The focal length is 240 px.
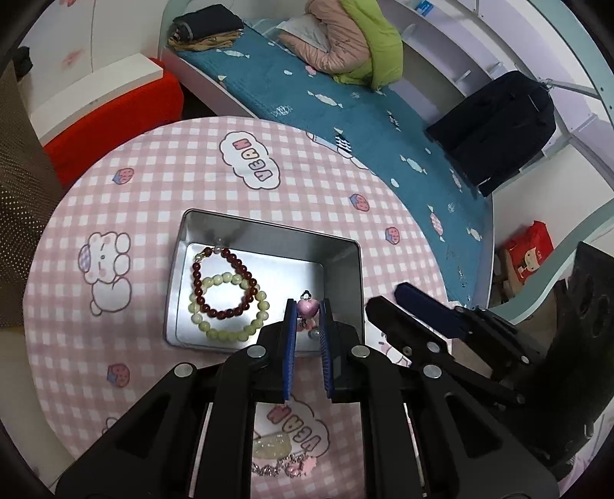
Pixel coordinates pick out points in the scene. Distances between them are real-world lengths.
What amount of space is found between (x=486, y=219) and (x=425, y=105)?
873 mm

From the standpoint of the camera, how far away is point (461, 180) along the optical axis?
1199mm

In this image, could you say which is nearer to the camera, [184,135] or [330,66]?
[184,135]

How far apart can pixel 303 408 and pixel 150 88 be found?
111.2 cm

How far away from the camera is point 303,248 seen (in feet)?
0.71

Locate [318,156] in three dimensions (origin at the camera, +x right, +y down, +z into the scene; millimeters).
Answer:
(16, -126, 313)

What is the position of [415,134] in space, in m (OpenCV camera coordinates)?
(0.616, -0.643, 1.140)

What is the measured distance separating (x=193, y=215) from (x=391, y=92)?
5.531ft

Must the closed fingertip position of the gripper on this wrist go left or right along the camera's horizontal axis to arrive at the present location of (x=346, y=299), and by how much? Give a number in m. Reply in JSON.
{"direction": "right", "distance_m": 0.034}

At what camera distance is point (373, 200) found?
32.8 cm

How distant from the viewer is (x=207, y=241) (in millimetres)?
199

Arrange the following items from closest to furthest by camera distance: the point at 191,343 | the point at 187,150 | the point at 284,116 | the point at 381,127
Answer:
1. the point at 191,343
2. the point at 187,150
3. the point at 284,116
4. the point at 381,127

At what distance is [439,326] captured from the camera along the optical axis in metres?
0.13

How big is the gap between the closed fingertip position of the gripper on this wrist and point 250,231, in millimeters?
82

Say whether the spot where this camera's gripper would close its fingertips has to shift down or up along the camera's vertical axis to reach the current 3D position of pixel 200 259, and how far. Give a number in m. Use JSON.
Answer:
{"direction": "up", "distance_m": 0.023}

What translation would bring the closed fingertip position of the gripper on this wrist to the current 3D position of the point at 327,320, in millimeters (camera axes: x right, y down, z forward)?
(9, -3, -32)

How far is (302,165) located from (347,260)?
15.2 centimetres

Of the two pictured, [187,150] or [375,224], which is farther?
[375,224]

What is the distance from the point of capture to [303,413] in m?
0.19

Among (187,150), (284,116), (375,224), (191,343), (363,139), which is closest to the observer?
(191,343)

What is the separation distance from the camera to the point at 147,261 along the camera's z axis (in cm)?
17.9

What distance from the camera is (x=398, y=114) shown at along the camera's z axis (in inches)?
45.78

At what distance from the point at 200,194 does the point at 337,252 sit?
152 millimetres

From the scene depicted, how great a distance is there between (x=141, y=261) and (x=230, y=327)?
0.10m

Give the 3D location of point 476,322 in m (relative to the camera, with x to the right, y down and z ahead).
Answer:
(0.108, 0.048, 0.116)

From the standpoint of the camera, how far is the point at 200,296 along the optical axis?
18.0 centimetres

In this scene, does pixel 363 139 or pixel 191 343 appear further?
pixel 363 139
